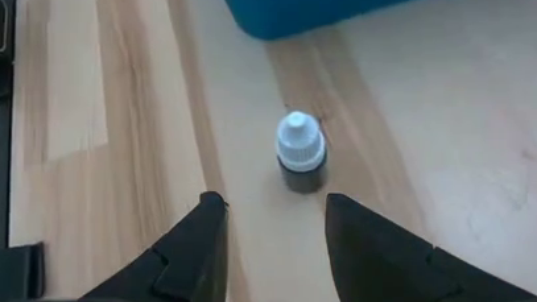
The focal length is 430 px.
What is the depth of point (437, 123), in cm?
18.0
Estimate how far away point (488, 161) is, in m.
0.17
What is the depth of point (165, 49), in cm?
22.9
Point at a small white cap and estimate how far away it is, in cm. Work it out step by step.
Location: (301, 140)
Edges: (277, 141), (325, 141)
Apparent size = 325 − 277 = 48 px
Actual size ≈ 1.7 cm
Depth = focal length × actual size ÷ apparent size = 430 × 1.7 ÷ 48 = 15.2 cm
